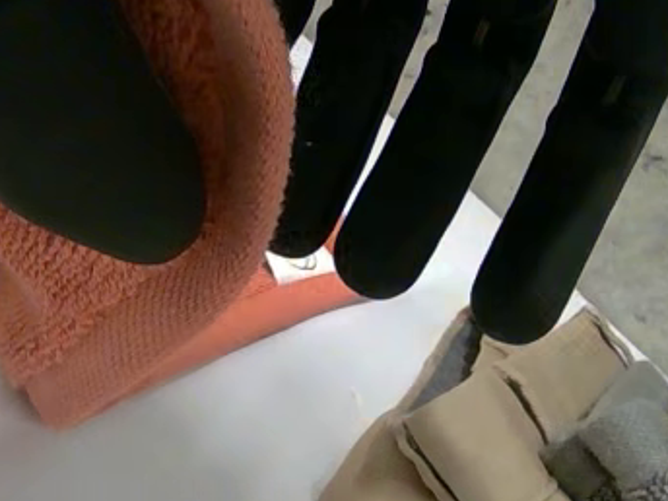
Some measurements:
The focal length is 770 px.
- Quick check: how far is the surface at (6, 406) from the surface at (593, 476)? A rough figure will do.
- roughly 16 centimeters
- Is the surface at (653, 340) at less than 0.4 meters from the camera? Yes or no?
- no
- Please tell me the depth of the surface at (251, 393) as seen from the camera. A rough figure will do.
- roughly 25 centimeters
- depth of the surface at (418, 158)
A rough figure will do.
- roughly 13 centimeters
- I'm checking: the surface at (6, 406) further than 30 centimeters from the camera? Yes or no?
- no
